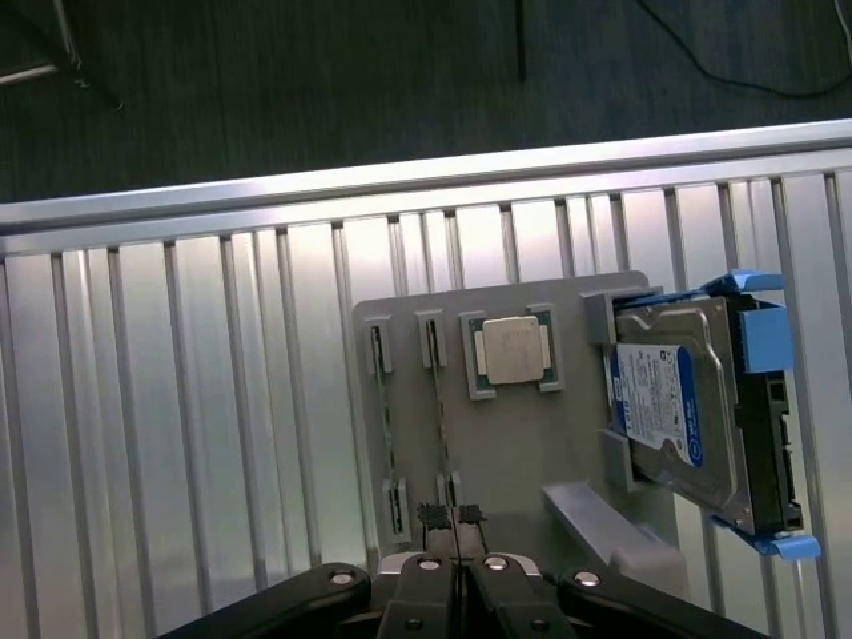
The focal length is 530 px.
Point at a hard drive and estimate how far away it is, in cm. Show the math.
Location: (702, 420)
Opposite edges: (685, 299), (712, 515)
Apparent span = sqrt((712 - 685)**2 + (515 - 299)**2) = 218 px
Actual span ~ 10.2 cm
Depth = focal length * actual span / apparent span = 530 * 10.2 / 218 = 24.8 cm
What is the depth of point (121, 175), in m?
1.201
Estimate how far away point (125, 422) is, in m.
0.363
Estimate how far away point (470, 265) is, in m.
0.371
